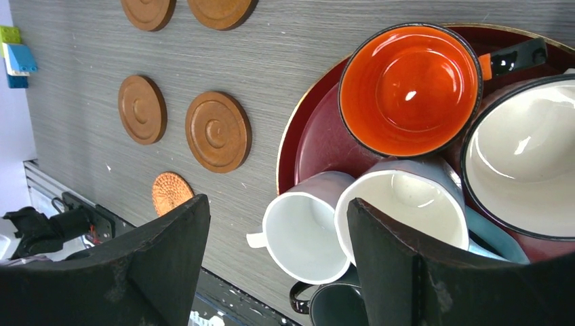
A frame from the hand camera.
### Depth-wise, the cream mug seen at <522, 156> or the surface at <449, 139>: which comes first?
The surface at <449, 139> is the nearer one.

